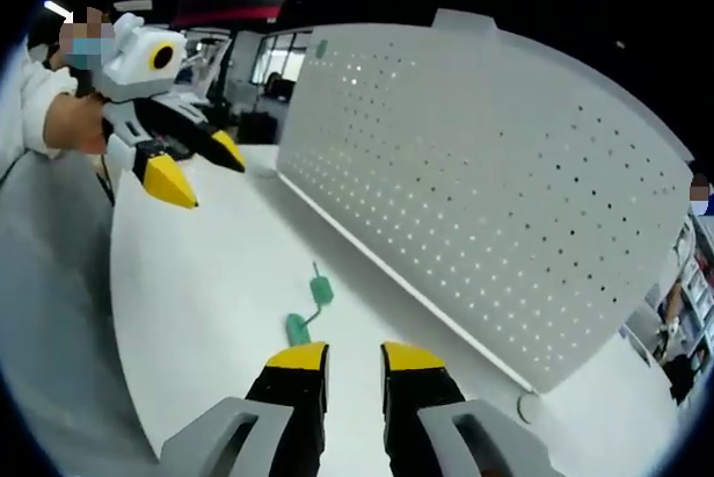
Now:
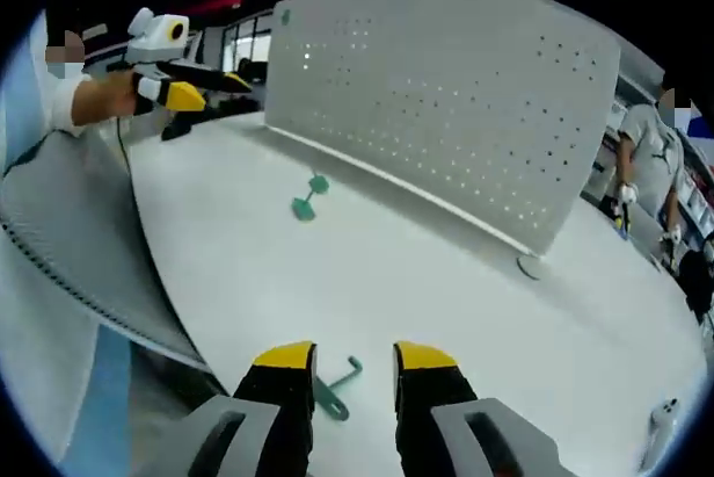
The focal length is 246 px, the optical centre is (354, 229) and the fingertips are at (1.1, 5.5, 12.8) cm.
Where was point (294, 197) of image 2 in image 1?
[291, 311]
